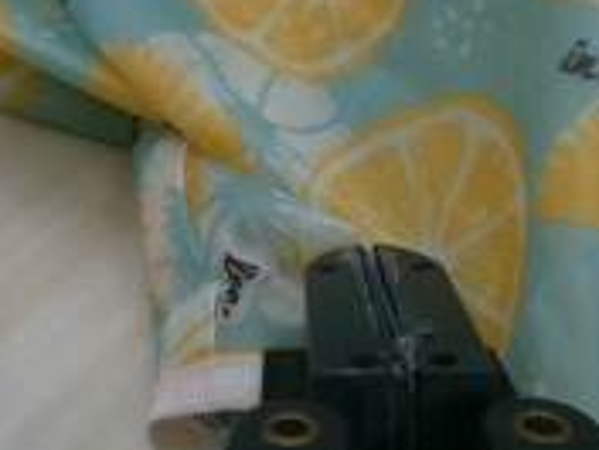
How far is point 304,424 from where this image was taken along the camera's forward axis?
0.071m

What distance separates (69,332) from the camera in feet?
0.449

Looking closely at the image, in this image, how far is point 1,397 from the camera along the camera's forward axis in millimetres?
127

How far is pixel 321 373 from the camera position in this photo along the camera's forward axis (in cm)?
7.7

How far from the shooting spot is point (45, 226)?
0.148 meters

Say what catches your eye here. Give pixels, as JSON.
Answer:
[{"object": "white-trimmed hem", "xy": [209, 390]}]

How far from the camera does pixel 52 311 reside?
0.138 meters

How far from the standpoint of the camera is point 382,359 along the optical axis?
79mm
